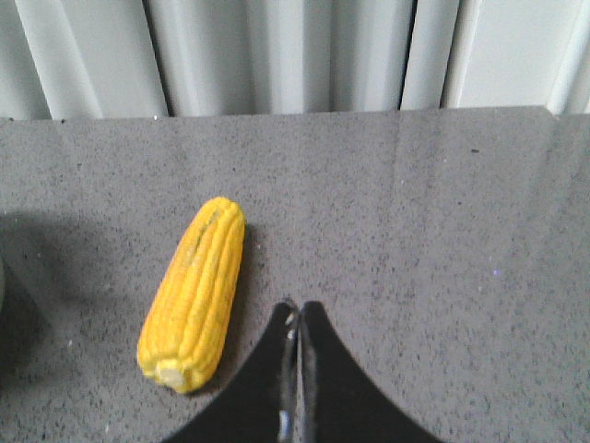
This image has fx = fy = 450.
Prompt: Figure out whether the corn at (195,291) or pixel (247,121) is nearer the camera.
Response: corn at (195,291)

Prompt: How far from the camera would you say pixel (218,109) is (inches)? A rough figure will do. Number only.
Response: 23

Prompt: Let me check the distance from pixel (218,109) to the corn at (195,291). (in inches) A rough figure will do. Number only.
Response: 14

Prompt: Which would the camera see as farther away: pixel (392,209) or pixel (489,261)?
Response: pixel (392,209)

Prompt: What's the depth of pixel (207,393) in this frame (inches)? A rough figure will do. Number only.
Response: 11

